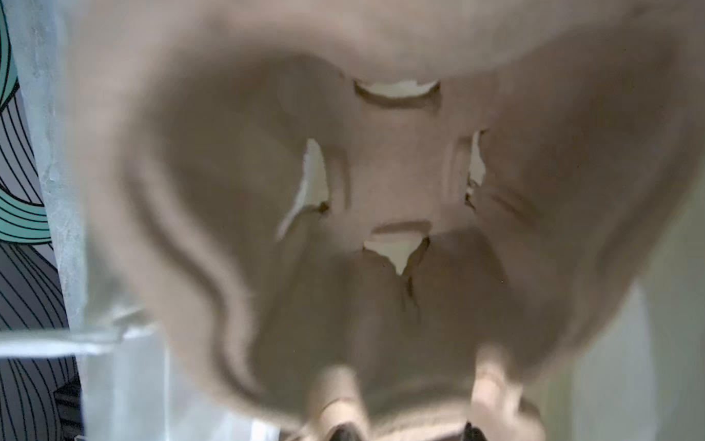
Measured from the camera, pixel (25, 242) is 20 inches away.
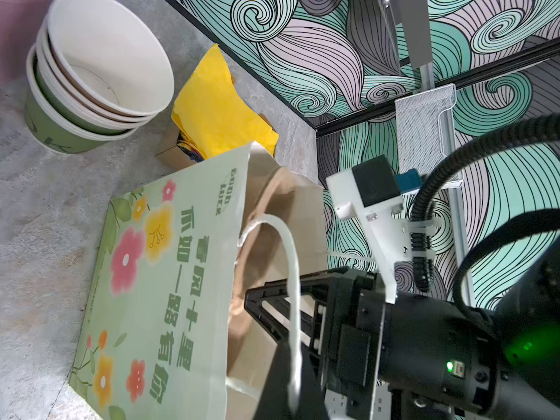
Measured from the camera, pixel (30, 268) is 10 inches away.
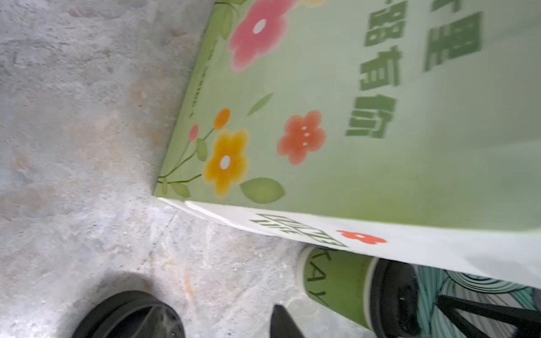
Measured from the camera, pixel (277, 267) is 15 inches away.
